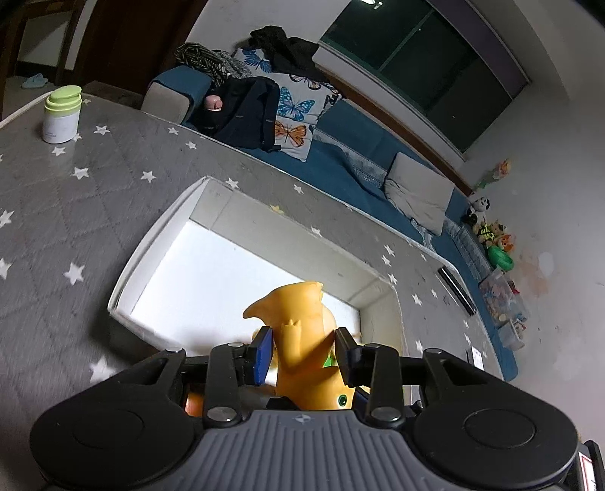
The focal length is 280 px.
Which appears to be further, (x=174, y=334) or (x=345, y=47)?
(x=345, y=47)

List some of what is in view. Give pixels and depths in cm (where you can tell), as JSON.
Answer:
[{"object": "green lid", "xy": [62, 113]}, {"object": "blue sofa", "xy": [359, 166], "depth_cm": 188.4}, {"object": "grey star-patterned mat", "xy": [76, 212], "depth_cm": 23.6}, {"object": "white box", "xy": [151, 242], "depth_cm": 19.7}]

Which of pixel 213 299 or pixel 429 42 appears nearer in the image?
pixel 213 299

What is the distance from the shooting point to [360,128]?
174.3 cm

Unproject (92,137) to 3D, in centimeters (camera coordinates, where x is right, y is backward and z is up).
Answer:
(-33.0, -30.9, 20.2)

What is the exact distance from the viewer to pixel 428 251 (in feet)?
2.467

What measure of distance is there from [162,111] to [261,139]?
1.652ft

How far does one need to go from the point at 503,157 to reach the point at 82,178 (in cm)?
313.1

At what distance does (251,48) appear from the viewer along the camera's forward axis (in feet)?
4.072

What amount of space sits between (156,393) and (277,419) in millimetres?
35

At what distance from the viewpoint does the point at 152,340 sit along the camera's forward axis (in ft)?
0.512

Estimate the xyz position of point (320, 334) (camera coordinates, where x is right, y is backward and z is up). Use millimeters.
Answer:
(8, -144, -36)

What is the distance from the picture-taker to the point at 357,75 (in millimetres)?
1947

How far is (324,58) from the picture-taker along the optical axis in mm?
1824

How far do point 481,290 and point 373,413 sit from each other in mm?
2246

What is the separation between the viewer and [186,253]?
11.57 inches

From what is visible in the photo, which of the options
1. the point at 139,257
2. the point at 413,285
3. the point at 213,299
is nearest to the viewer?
the point at 139,257

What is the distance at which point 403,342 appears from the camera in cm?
31.6
